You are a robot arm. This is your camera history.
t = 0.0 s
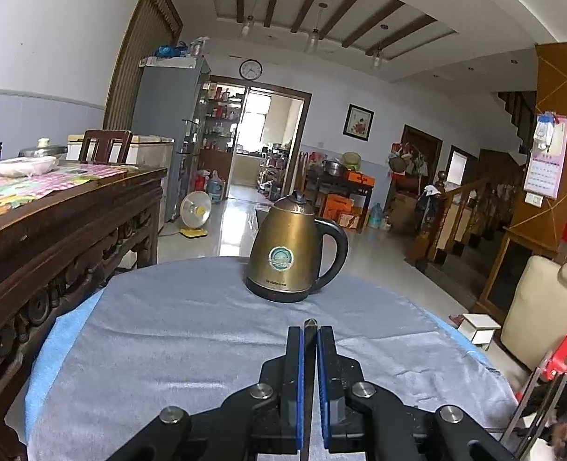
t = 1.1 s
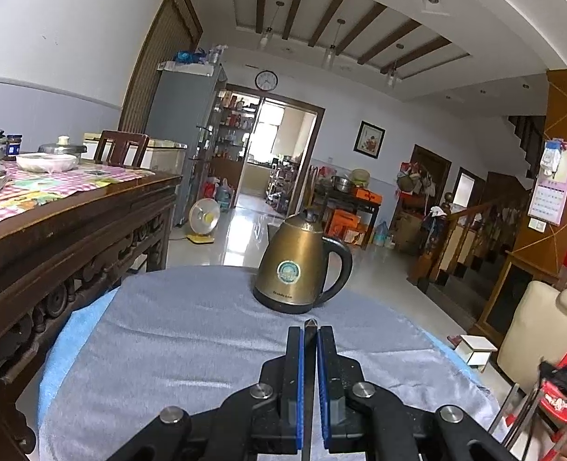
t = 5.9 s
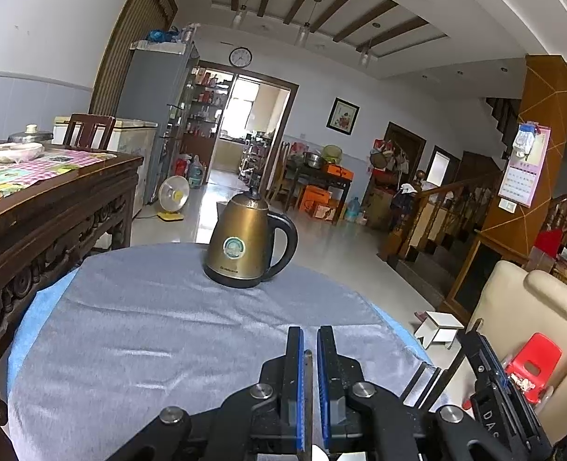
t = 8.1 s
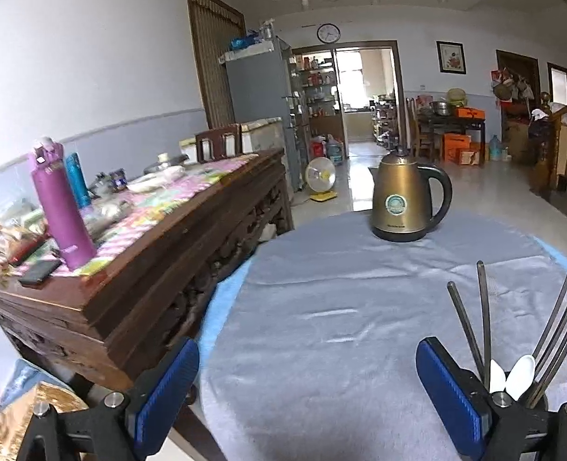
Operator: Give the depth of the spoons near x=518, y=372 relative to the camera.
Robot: 0.17 metres
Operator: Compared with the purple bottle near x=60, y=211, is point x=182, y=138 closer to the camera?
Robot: No
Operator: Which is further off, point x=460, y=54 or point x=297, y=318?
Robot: Point x=460, y=54
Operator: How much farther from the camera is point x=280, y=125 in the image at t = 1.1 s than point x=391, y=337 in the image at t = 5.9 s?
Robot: 3.92 metres
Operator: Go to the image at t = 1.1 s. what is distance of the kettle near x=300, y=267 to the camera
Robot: 0.62 metres
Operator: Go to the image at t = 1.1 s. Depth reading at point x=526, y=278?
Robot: 1.62 metres
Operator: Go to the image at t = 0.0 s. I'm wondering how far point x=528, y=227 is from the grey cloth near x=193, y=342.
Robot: 2.35 metres
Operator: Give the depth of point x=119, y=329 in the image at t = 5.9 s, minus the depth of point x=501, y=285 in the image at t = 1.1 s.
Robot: -1.43 metres
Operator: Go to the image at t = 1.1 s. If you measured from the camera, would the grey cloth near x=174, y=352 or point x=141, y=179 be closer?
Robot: The grey cloth near x=174, y=352
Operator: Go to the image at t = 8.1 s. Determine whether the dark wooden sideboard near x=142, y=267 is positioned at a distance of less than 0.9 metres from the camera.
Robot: Yes
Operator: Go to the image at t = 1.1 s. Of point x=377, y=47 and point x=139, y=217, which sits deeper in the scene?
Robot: Point x=377, y=47
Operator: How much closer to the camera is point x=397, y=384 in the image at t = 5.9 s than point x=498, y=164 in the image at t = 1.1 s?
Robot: 3.96 metres
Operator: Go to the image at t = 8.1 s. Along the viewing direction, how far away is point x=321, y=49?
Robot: 3.82 metres
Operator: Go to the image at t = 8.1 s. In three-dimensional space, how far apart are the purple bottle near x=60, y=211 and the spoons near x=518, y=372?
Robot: 0.61 metres
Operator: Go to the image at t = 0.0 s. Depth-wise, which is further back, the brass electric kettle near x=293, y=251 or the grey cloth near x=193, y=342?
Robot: The brass electric kettle
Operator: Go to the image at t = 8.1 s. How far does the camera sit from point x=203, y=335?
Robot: 0.47 metres
